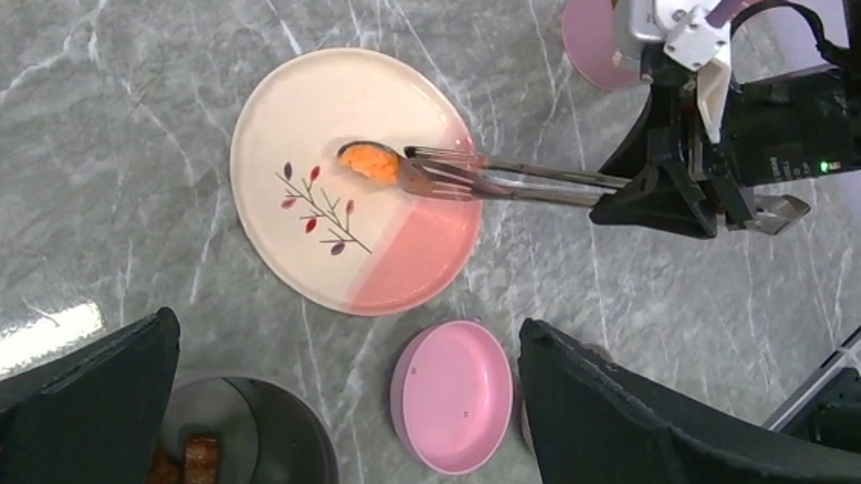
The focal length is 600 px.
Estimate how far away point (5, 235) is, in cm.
36.2
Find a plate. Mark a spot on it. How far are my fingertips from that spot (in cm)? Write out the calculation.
Where the fingertips would meet: pixel (346, 330), depth ≈ 14.9 cm
Plate: pixel (364, 248), depth ≈ 45.5 cm
Forward = object depth - fingertip depth = 45.5 - 14.9 = 30.6 cm
Right of the fingertips ≈ 0.1 cm
Down from the fingertips ≈ -2.6 cm
Total distance = √(forward² + right² + down²) = √(30.6² + 0.1² + (-2.6)²) = 30.7 cm
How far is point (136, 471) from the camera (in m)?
0.12
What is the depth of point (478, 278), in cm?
50.3
